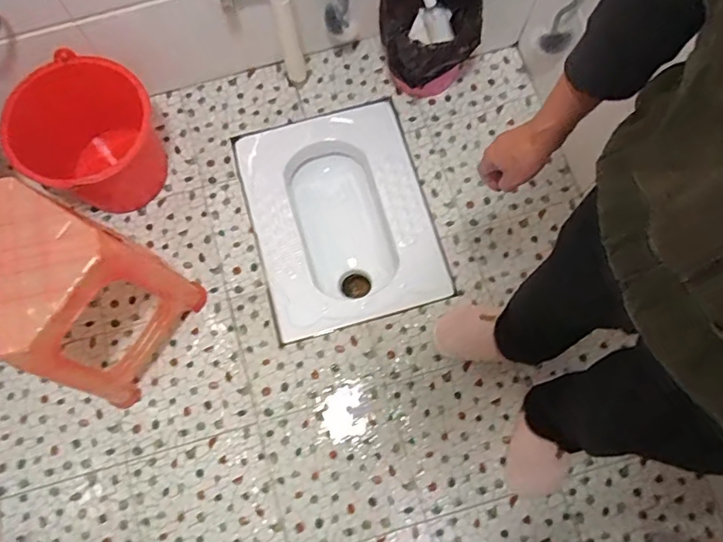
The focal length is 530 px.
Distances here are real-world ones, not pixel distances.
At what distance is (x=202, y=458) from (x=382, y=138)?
2.902 ft

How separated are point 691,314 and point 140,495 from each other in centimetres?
114.2

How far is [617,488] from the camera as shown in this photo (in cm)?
112.8

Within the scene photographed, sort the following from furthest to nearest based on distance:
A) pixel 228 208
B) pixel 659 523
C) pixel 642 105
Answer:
pixel 228 208 → pixel 659 523 → pixel 642 105

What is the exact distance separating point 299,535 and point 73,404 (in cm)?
58.6

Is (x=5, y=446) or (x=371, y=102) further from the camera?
(x=371, y=102)

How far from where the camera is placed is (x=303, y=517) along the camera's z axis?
1143mm

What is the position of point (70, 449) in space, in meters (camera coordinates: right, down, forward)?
(-0.649, 0.398, 1.161)

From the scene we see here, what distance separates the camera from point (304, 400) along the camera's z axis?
3.971 ft

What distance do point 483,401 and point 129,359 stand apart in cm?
77.1

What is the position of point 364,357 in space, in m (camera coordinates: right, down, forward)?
(0.006, 0.202, 1.233)

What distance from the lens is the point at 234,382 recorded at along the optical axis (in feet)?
4.000

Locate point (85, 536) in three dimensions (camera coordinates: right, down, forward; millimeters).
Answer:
(-591, 570, 1112)

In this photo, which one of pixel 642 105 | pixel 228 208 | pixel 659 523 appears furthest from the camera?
pixel 228 208

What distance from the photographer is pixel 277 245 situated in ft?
4.296

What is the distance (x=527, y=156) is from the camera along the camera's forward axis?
63.0 centimetres

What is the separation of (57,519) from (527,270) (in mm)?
1192

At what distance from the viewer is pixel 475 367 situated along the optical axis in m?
1.222

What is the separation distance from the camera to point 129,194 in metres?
1.310

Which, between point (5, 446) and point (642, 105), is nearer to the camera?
point (642, 105)

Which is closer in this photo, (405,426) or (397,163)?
(405,426)

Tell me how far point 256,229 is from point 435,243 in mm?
447

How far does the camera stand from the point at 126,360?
3.528 feet
